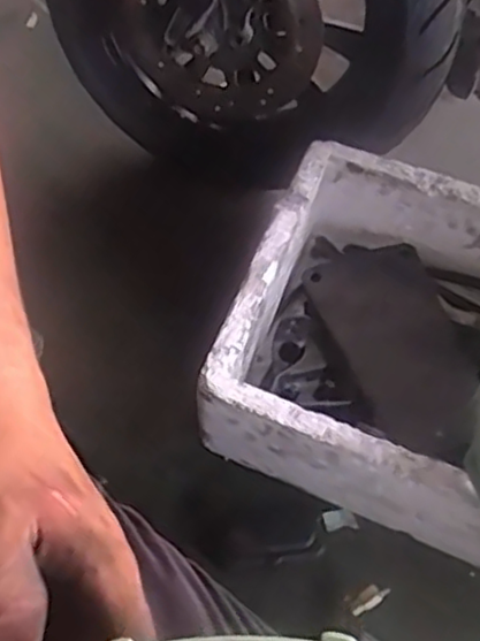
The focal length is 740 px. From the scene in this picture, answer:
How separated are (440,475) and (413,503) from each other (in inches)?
1.89

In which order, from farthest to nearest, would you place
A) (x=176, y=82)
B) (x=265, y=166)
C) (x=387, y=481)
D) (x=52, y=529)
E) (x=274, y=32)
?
1. (x=265, y=166)
2. (x=176, y=82)
3. (x=274, y=32)
4. (x=387, y=481)
5. (x=52, y=529)

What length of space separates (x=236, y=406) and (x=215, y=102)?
1.165 feet

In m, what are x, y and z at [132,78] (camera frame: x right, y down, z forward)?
(-0.128, -0.289, 0.863)

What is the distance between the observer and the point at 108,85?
86.0 cm

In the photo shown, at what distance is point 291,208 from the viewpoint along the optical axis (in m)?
0.745

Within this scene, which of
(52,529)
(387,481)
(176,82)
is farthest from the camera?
(176,82)

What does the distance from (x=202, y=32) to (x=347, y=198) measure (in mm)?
239

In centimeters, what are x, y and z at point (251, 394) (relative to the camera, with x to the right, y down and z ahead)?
(0.9, 6.3, 65.0)

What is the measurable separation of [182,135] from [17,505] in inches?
27.95

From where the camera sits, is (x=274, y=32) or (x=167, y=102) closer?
(x=274, y=32)

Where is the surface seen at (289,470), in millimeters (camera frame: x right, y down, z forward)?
(45, 137, 705)

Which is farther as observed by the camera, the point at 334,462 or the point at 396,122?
the point at 396,122

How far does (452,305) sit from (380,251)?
96 millimetres

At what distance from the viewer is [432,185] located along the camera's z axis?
76.4 cm

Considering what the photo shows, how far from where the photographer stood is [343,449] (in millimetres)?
628

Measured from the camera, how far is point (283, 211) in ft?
2.431

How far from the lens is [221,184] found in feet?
2.943

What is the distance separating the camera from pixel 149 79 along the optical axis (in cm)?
85.8

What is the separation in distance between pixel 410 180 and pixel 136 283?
0.322 meters

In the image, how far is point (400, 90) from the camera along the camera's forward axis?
2.528 ft

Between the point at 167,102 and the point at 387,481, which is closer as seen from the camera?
the point at 387,481

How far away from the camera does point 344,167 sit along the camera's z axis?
30.61 inches
